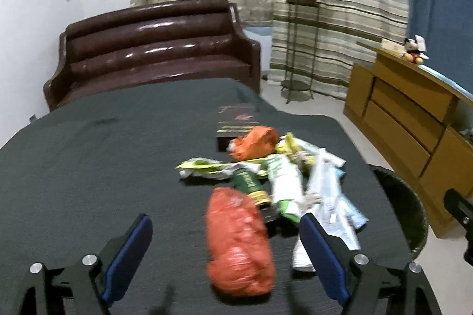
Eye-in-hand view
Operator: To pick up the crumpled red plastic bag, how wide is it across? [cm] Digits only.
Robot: 3.9
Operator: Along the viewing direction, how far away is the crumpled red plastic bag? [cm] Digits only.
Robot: 11.8
